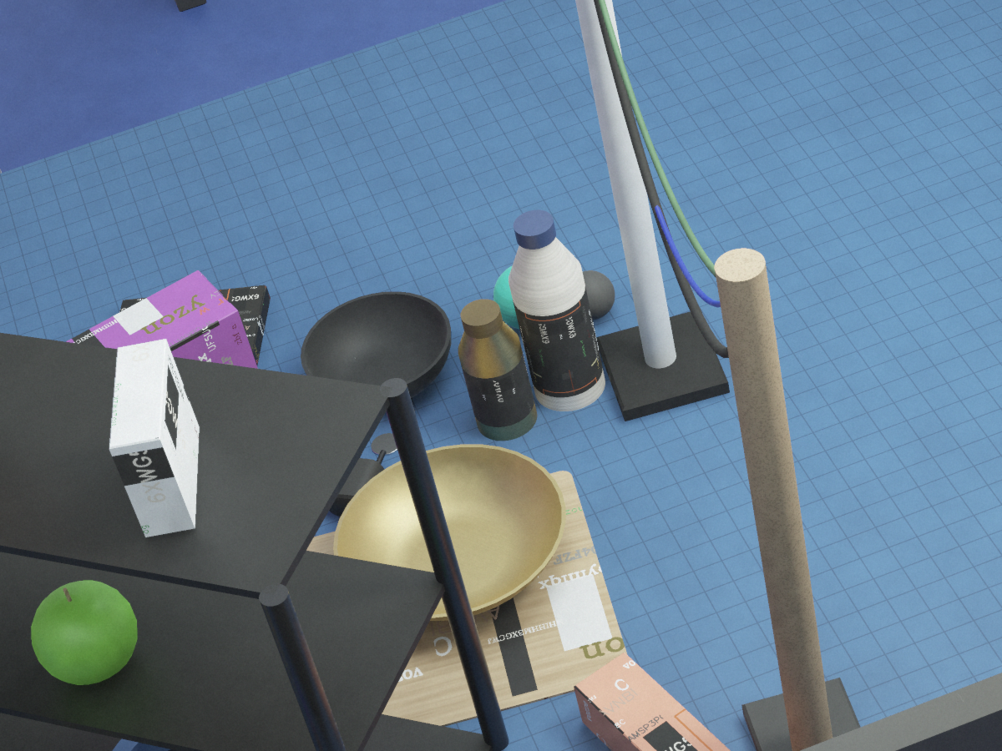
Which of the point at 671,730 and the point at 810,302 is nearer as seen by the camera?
the point at 671,730

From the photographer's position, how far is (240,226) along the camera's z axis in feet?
6.823

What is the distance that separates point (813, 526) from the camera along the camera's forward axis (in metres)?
1.693

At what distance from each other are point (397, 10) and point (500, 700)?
2193mm

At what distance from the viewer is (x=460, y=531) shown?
1.746m

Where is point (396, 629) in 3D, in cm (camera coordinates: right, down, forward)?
(-6.5, 15.7, 146.3)

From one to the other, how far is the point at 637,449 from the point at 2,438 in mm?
547

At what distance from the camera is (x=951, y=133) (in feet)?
6.540

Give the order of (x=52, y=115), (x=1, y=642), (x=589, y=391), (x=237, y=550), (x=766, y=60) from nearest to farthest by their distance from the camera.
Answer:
(x=237, y=550) → (x=1, y=642) → (x=589, y=391) → (x=766, y=60) → (x=52, y=115)

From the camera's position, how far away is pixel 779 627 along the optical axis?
1439mm

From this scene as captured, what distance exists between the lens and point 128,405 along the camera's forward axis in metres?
1.301

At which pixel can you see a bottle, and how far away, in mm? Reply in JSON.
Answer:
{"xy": [495, 373], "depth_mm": 1770}

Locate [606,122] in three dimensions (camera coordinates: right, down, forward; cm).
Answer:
(7.5, -17.9, 166.7)

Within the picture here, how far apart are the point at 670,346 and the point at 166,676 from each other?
20.74 inches

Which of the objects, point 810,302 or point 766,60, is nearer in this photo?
point 810,302

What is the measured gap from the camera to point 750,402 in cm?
131.0

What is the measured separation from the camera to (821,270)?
1895 mm

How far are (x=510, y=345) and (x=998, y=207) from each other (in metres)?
0.435
